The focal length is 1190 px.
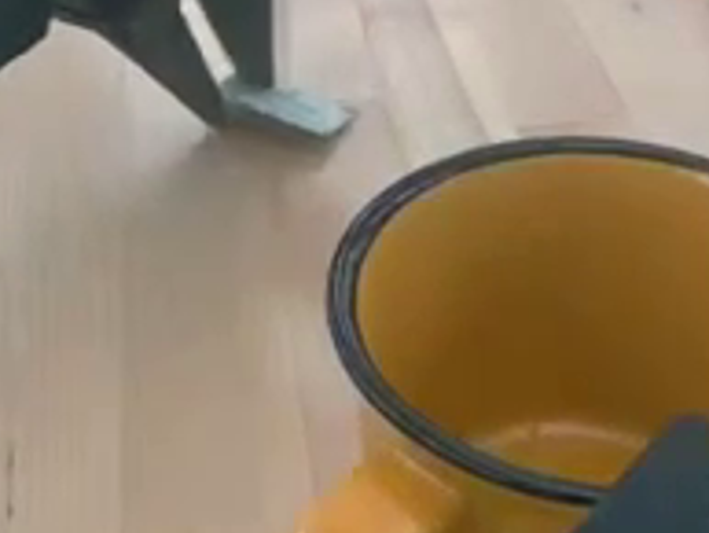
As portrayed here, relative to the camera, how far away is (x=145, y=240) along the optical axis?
1.333 feet

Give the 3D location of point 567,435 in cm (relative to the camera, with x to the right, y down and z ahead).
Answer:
(5.4, 4.3, 30.0)

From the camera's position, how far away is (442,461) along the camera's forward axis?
0.20 metres

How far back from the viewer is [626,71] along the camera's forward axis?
1.626 ft

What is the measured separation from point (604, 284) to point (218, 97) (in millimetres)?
204

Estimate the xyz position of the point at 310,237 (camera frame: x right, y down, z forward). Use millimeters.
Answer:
(-12, -9, 407)

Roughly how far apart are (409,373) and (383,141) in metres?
0.20

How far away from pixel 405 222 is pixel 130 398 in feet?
0.41

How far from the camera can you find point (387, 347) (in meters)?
0.25

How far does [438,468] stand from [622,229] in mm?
96

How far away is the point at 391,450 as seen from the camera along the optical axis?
0.706ft

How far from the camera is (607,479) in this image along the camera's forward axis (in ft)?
0.96

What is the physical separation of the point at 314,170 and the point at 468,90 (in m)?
0.08

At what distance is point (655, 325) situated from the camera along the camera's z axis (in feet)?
0.92

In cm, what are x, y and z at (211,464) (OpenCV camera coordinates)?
(-3.6, 5.3, 32.9)

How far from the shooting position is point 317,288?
38.6 cm

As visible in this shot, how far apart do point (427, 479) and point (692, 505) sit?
12.9cm

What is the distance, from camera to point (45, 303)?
38.2 centimetres
